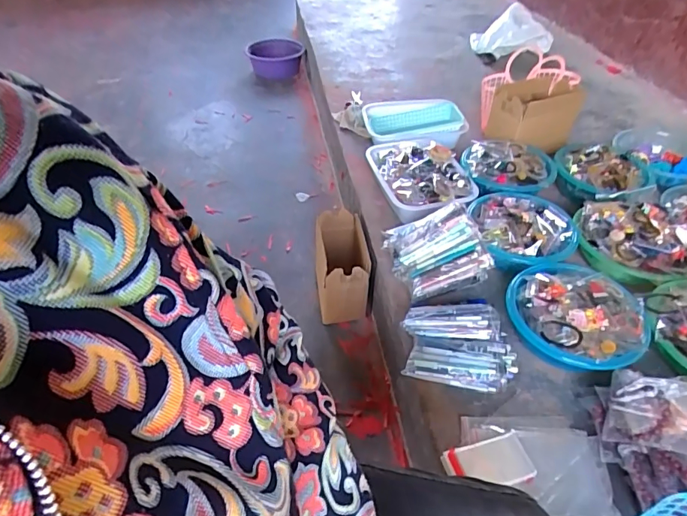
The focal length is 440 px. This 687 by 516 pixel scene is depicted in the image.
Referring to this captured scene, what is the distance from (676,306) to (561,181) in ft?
1.345

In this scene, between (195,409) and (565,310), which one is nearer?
(195,409)

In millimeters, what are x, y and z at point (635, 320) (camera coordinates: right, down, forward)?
(498, 106, 769)

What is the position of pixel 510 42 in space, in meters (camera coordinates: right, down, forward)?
(0.599, -0.772, 1.600)

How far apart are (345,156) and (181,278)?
124.7cm

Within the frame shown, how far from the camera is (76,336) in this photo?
16.4 cm

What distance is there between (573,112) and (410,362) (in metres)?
0.883

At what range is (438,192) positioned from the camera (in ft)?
3.366

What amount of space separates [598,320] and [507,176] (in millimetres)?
425

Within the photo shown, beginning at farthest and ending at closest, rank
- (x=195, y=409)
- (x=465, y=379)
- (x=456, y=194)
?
(x=456, y=194), (x=465, y=379), (x=195, y=409)

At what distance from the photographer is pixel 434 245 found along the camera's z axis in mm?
874

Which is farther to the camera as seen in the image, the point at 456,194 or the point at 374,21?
the point at 374,21

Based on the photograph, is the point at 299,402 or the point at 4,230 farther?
the point at 299,402

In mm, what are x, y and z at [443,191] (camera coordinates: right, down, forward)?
(231, -153, 1030)

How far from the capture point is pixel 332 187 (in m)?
1.553

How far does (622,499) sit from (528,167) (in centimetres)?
72.8

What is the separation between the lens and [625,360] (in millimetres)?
713

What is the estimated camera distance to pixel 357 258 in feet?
3.505

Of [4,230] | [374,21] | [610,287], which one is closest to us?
[4,230]

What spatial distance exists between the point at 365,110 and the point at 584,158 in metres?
0.668

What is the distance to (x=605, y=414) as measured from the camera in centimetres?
68.8

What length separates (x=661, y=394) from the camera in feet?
2.156

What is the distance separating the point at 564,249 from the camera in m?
0.898
